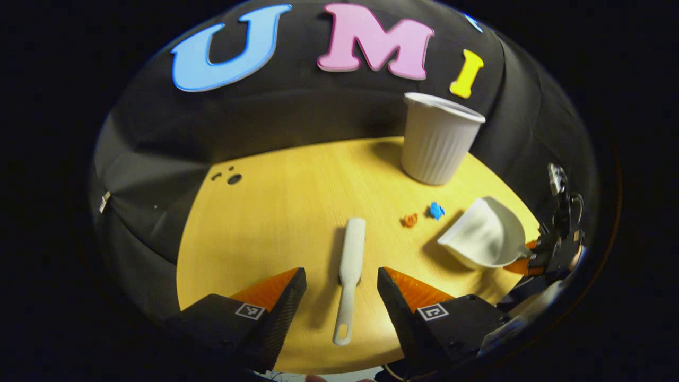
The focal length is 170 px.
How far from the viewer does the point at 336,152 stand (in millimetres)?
514

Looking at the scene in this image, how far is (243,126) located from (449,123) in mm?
503

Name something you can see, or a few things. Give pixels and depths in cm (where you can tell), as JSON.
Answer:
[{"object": "ribbed white garbage bin", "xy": [437, 141], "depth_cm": 32.2}, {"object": "dustpan", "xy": [479, 236]}, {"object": "black cloth wall", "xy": [175, 138]}, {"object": "blue paper scrap", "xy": [436, 209], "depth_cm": 33.3}, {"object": "small broom", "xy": [351, 265]}, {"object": "orange paper scrap", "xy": [409, 219], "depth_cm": 32.8}]

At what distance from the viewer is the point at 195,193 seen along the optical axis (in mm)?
387

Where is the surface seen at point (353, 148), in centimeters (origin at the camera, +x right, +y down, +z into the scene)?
(4.4, -17.1, 53.2)

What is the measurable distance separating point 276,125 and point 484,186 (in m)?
0.678

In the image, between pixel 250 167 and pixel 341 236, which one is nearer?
pixel 341 236

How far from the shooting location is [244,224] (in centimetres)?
32.5

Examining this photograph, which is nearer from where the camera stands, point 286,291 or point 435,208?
point 286,291

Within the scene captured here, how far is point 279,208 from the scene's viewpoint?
0.359 metres

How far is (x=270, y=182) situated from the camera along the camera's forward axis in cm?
42.0

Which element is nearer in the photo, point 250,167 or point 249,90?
point 249,90

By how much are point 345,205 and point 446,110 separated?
0.324m

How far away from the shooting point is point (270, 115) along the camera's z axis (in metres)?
0.374

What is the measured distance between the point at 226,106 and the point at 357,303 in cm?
55.2

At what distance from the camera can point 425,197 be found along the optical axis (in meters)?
0.385

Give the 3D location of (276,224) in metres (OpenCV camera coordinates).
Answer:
(-0.131, 0.070, 0.330)

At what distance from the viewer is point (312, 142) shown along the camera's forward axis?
20.03 inches
